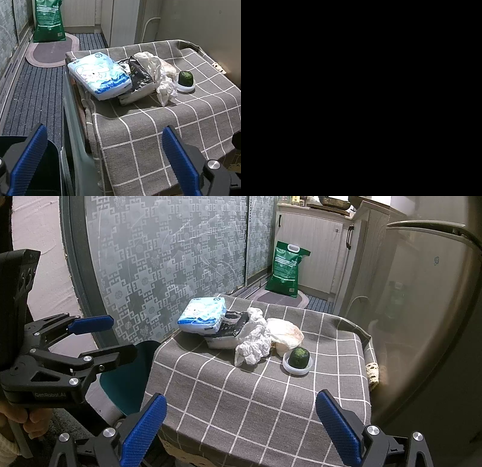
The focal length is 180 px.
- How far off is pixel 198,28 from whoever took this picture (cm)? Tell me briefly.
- The camera is 40.8 centimeters from pixel 198,28.
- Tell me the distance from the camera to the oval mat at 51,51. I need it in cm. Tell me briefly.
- Close to 122.0 centimeters.
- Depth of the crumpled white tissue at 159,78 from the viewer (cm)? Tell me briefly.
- Around 24.0 centimeters.
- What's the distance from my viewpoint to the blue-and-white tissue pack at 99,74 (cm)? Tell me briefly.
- The blue-and-white tissue pack at 99,74 sits about 21.8 centimeters away.
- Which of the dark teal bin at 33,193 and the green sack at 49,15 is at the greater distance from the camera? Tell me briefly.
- Probably the green sack.
